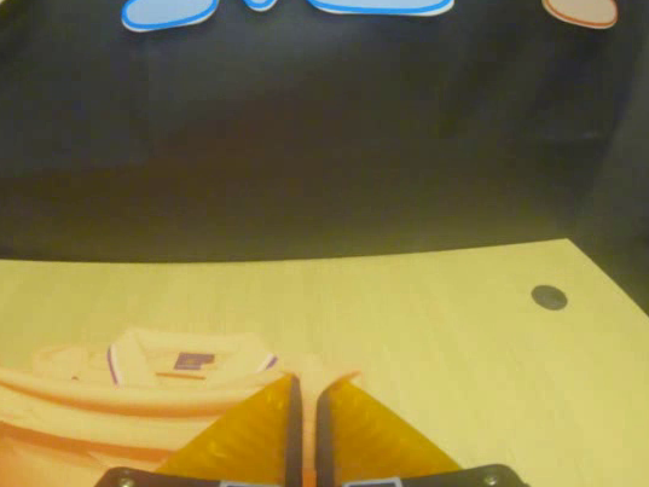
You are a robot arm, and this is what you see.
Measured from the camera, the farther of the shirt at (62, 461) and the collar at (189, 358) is the collar.
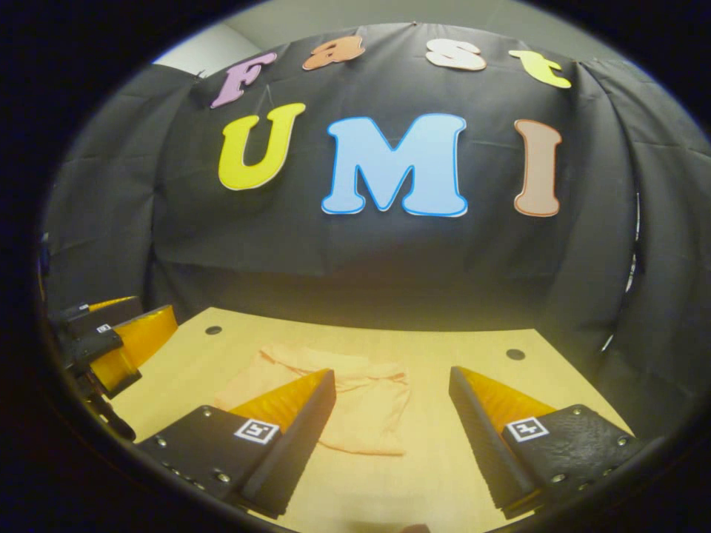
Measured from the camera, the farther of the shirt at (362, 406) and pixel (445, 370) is pixel (445, 370).
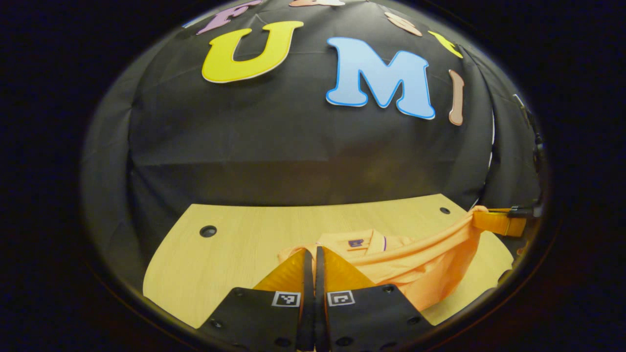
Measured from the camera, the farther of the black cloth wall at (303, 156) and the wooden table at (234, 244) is the black cloth wall.
